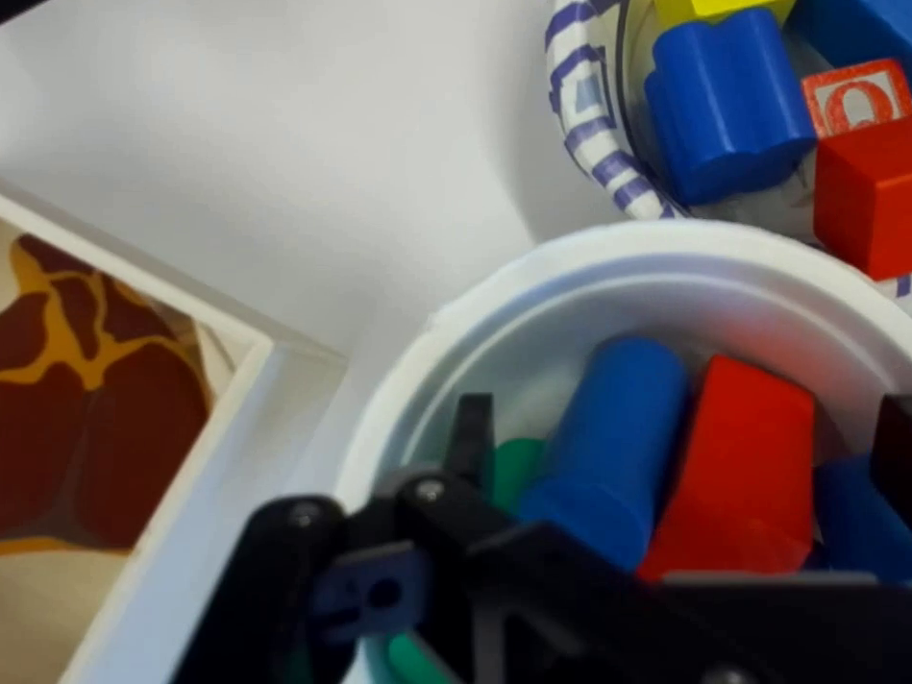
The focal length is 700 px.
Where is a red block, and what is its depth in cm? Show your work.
Location: (746, 453)
Edges: (676, 464), (812, 510)
Span in the image = √((812 - 676)² + (510 - 464)²) = 144 px
True span ≈ 3.0 cm
Distance = focal length × true span / span in the image = 700 × 3.0 / 144 = 14.6 cm
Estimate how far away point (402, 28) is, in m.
0.228
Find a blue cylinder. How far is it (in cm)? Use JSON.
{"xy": [616, 426], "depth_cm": 15.7}
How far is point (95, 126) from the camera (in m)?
0.223
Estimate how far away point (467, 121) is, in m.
0.225
